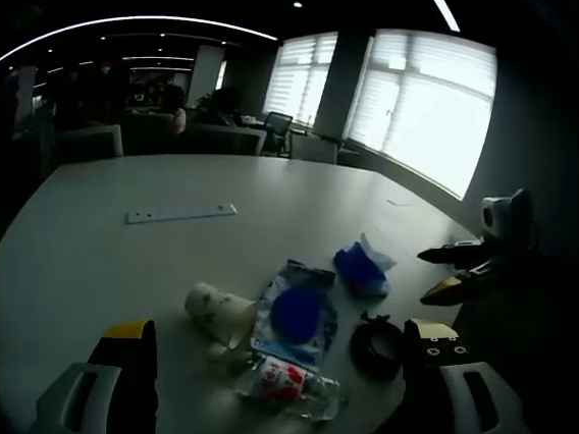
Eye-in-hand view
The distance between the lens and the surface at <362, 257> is 0.466 m.
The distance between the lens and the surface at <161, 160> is 0.835 m.
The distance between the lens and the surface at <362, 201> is 0.879 m.
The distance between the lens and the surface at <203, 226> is 0.494 m.
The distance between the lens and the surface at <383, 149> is 2.453 m.
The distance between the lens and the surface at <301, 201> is 0.738 m.
